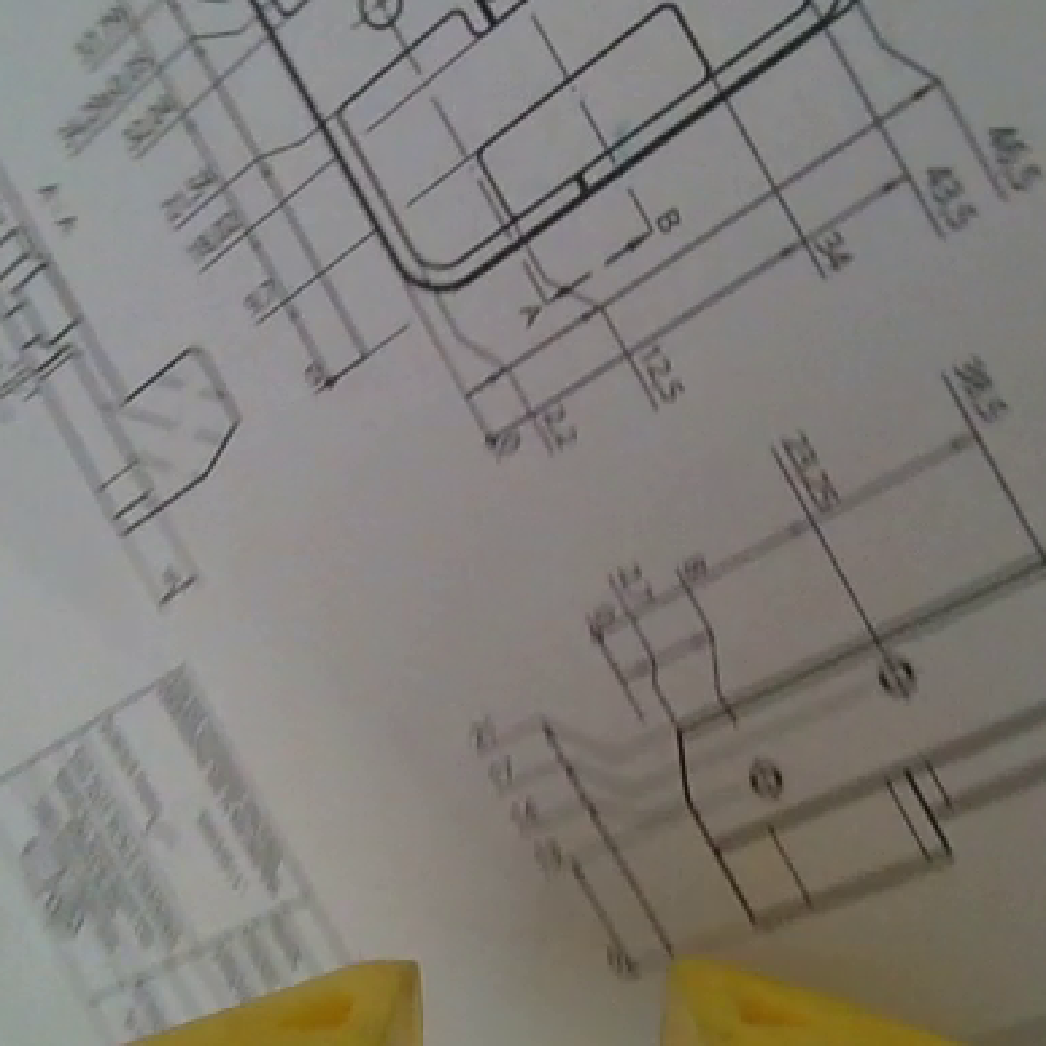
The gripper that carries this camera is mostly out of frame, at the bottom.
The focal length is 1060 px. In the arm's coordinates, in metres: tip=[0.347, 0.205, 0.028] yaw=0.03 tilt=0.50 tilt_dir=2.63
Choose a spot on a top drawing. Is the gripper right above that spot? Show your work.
Top drawing: pixel (599, 168)
Spot straight below the gripper: (596, 945)
Gap right in the picture: about -0.001 m
Gap up in the picture: about 0.072 m
Picture right, in the arm's axes = (cos(yaw), sin(yaw)) = (cos(0.03), sin(0.03)) = (1.000, 0.030)
Picture up, in the arm's axes = (-sin(yaw), cos(yaw)) = (-0.030, 1.000)
Move = gap right * picture right + gap up * picture up = -0.001 * (1.000, 0.030) + 0.072 * (-0.030, 1.000) = (-0.003, 0.072) m
Goal = tip + move = (0.347, 0.205) + (-0.003, 0.072) = (0.344, 0.277) m
Distance to move = sqrt((-0.003)^2 + 0.072^2) = 0.072 m
Lined up (within 0.02 m)? 0.072 >= 0.02, so no
